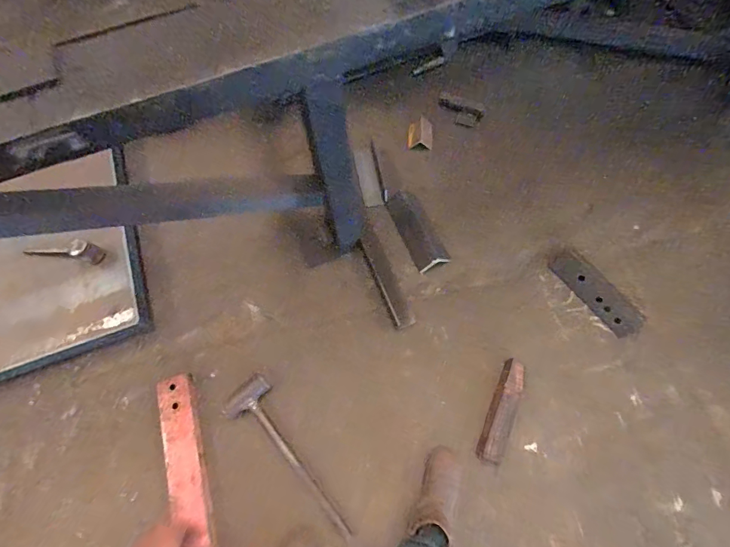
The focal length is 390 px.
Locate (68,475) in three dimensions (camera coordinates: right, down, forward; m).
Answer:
(-0.921, 0.626, 1.223)

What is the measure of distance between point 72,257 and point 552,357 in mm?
1651

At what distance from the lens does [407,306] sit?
1415mm

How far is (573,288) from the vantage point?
4.422 ft

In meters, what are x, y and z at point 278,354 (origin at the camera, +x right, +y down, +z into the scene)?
(-0.303, 0.282, 1.372)

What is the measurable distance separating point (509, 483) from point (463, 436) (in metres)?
0.179

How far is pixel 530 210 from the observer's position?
1364 millimetres

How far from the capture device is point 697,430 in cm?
104.5

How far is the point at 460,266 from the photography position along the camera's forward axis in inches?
55.51

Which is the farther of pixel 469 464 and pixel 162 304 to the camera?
pixel 162 304

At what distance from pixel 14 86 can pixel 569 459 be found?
1583 mm

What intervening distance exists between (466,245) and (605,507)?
2.876ft

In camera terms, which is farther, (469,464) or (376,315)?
(376,315)

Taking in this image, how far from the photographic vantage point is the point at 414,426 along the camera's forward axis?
48.42 inches

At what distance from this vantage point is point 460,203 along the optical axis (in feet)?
4.804

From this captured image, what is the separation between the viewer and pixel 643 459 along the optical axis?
1090mm

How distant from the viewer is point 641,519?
1.054 meters

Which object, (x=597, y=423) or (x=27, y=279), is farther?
(x=27, y=279)

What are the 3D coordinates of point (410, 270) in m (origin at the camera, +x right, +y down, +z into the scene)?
(0.164, -0.012, 1.431)

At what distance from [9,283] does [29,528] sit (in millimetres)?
751

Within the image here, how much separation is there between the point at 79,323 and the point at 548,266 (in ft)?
5.293
